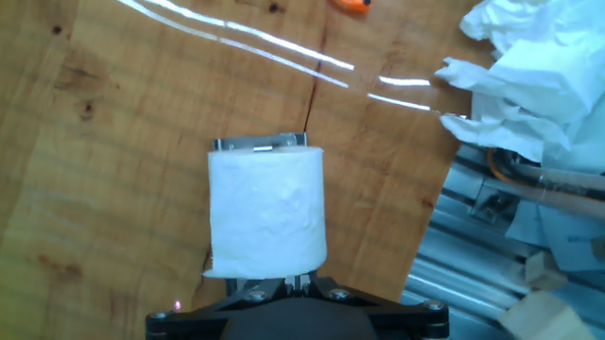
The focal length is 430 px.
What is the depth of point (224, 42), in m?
0.466
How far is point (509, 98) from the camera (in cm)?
43.0
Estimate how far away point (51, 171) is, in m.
0.468
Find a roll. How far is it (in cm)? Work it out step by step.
Position in the image: (267, 215)
Opposite edges: (210, 213), (323, 213)
Size in pixels = 323 - 210 = 113 px
True size ≈ 10.1 cm
Distance = focal length * true size / size in pixels = 430 * 10.1 / 113 = 38.4 cm
